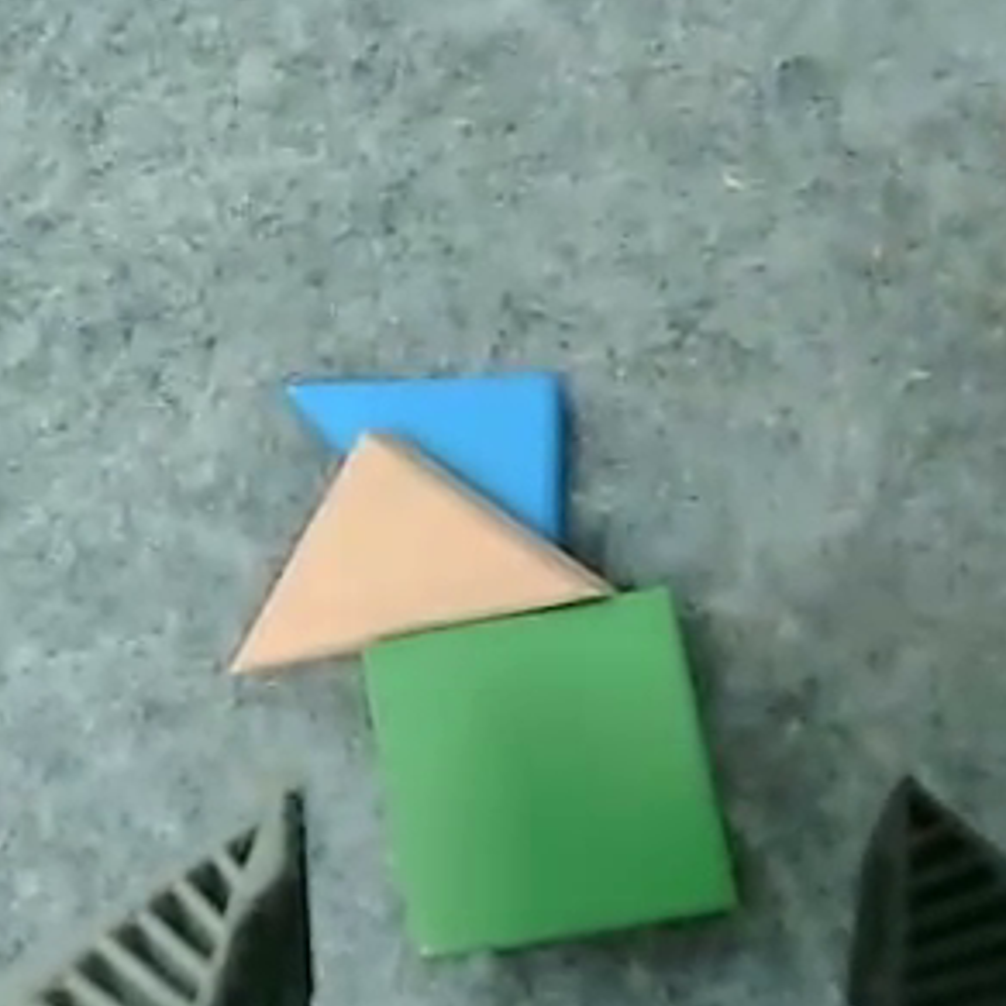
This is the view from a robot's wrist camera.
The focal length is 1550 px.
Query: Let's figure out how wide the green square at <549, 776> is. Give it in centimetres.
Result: approx. 3.2 cm
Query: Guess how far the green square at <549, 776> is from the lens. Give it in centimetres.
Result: approx. 15.1 cm
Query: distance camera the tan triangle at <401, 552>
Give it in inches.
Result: approx. 6.3 in
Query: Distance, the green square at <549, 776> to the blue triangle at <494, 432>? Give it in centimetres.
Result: approx. 4.0 cm
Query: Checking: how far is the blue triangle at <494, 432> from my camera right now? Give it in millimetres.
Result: approx. 170 mm
